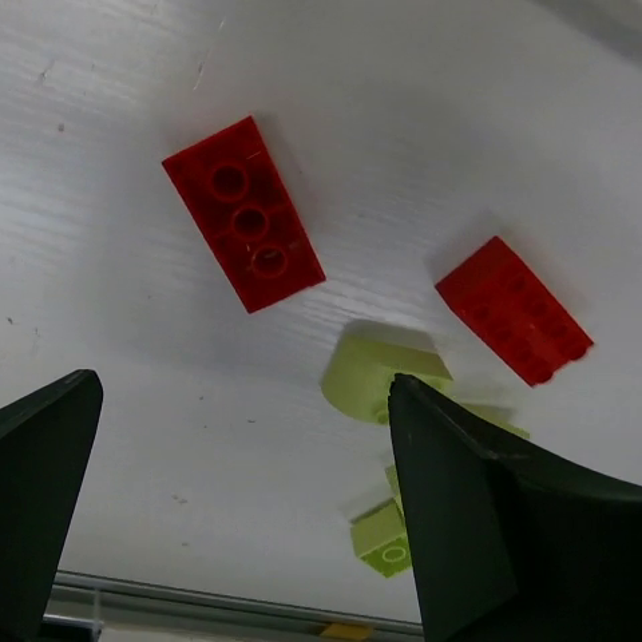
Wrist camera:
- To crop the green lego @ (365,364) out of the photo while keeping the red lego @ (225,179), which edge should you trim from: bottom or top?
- bottom
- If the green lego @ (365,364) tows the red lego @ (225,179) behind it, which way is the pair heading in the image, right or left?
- right
